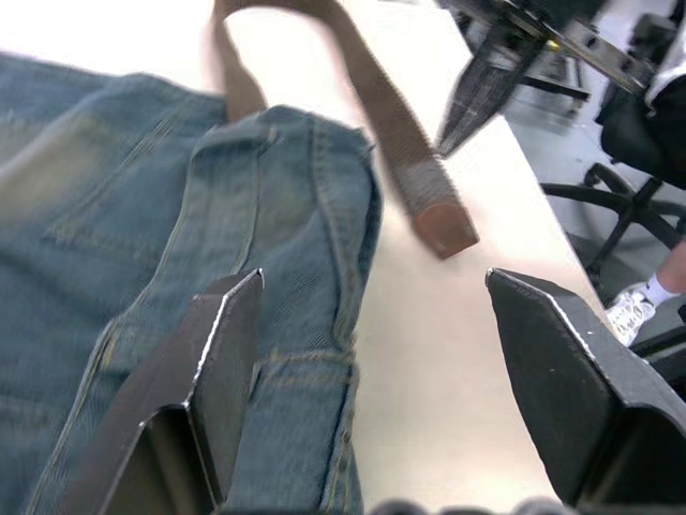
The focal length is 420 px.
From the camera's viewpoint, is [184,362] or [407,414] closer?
[184,362]

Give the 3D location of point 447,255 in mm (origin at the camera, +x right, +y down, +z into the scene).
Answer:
(60, 1, 240)

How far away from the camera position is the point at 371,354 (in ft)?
0.637

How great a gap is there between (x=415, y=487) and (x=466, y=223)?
14.2 cm

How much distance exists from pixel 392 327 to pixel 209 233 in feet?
0.333

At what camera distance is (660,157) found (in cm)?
98.4

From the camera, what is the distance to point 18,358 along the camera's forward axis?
0.533 feet

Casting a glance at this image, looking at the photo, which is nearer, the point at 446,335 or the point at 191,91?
the point at 446,335

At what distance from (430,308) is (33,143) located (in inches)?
9.70

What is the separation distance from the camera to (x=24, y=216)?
8.30 inches

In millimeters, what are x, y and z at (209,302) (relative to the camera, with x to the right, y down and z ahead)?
(-23, 8, 74)

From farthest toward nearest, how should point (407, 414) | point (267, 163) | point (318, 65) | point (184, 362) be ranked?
point (318, 65), point (267, 163), point (407, 414), point (184, 362)

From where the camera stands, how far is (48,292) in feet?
0.604

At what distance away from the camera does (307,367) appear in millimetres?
150

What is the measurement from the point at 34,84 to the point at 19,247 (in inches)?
6.33

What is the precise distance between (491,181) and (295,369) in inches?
8.41

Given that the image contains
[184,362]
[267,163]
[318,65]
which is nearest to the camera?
[184,362]

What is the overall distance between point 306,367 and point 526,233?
0.595 ft

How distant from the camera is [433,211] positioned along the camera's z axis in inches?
9.94

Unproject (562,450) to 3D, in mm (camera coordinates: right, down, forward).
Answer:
(36, 32, 69)

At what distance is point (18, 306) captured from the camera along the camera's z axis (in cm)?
17.7

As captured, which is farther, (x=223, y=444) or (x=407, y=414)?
(x=407, y=414)

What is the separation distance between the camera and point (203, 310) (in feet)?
0.237
